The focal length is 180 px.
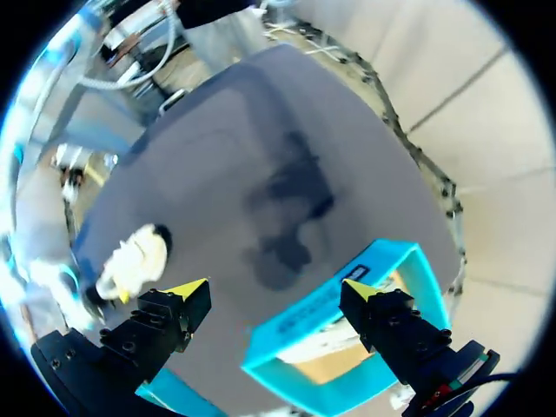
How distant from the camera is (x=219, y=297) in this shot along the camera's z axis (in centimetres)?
38.4

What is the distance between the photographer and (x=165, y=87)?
1.34 meters

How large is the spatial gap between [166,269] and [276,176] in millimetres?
362

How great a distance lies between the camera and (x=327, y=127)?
1.322ft

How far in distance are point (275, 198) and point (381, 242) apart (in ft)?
0.81

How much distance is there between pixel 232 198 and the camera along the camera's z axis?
40.0 centimetres

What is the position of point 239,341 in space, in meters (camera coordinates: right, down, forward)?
(-0.093, 0.324, 0.373)

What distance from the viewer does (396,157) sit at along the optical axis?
38.9 cm

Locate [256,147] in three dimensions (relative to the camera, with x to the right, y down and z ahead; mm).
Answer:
(-46, -152, 406)

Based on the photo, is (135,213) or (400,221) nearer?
(400,221)

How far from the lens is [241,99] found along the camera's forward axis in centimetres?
41.9

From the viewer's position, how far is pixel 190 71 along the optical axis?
4.307 ft

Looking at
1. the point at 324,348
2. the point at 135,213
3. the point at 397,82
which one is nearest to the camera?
the point at 324,348

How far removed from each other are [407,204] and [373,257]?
7.56 inches

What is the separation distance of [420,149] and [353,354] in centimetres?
144.6

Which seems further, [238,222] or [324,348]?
[238,222]

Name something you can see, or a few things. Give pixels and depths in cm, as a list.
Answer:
- teal box (306,316): 28.8 cm

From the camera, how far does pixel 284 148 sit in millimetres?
403
